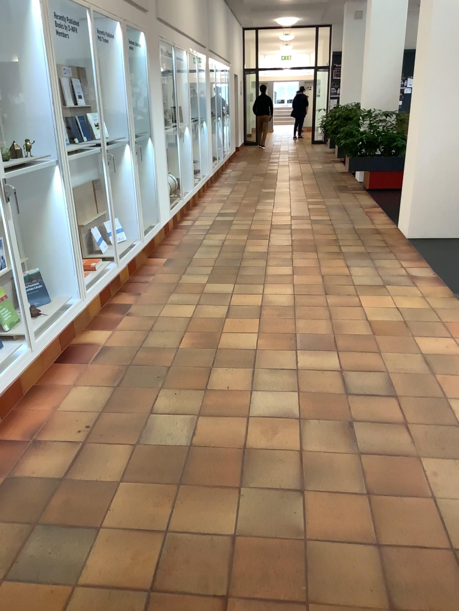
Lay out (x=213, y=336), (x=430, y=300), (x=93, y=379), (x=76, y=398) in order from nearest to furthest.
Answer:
(x=76, y=398) → (x=93, y=379) → (x=213, y=336) → (x=430, y=300)

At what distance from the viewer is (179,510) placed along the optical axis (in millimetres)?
1957

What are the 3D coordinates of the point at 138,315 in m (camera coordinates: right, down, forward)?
(-0.67, 0.12, 3.78)

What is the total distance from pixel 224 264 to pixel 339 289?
1.17 meters

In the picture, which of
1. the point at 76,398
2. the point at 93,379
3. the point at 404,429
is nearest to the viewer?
the point at 404,429

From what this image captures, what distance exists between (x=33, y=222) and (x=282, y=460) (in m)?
1.92

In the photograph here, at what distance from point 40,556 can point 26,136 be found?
2506mm

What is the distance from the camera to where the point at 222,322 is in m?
3.64

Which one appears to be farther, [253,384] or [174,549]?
[253,384]

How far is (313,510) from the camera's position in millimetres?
1938

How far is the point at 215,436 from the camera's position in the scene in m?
2.39

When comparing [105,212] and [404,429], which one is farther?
[105,212]

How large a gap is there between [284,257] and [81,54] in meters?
2.55

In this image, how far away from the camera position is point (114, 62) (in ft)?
14.7

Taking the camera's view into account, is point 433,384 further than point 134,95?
No

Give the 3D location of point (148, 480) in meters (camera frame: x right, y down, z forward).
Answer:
(-0.34, 0.76, 2.13)

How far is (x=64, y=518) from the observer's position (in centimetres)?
194

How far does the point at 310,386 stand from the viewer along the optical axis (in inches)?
110

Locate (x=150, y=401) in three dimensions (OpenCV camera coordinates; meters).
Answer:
(-0.41, 0.54, 2.70)

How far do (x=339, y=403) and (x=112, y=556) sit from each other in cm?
135

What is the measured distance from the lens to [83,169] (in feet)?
14.9

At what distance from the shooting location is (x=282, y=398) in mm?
2686

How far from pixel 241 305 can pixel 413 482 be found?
2.08 meters
